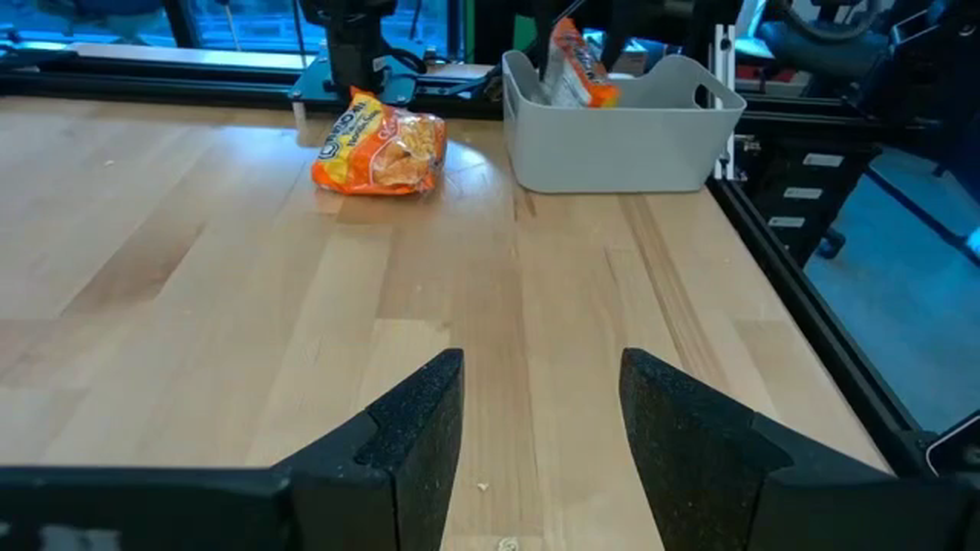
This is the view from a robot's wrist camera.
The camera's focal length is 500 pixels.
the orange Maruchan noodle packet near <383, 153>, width 9.9 cm
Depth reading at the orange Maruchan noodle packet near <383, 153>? 40.1 cm
